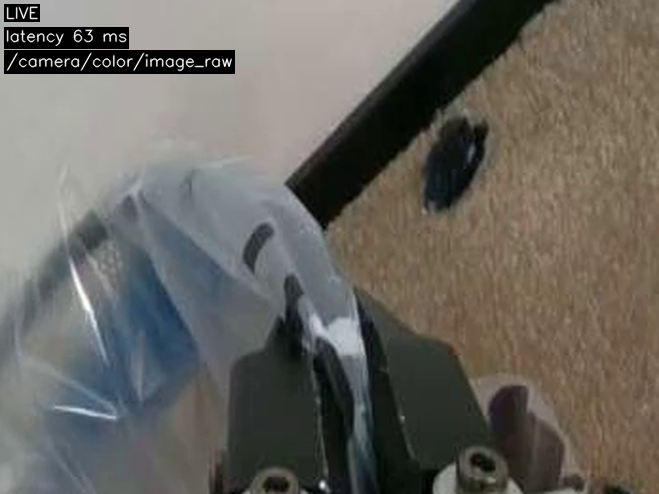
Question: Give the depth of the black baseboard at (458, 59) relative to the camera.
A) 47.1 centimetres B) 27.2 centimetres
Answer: A

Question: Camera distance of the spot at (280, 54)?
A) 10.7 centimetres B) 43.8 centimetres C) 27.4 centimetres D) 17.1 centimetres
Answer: B

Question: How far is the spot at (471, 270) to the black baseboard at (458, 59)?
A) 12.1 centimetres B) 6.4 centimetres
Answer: A

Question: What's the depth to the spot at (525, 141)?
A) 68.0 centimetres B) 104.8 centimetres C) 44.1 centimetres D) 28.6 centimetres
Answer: C

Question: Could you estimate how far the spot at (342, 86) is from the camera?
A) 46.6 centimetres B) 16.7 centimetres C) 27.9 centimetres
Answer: A

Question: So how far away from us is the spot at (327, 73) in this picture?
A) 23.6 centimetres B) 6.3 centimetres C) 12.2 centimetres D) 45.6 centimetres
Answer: D

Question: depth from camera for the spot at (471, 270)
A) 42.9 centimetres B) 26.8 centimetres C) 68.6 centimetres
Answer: A

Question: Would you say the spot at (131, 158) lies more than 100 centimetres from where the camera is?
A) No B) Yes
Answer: A

